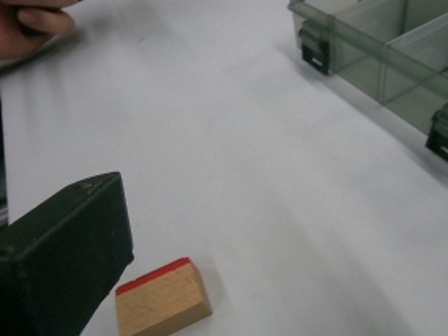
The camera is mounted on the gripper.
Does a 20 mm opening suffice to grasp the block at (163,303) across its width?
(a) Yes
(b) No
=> b
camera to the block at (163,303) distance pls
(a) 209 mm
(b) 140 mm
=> b
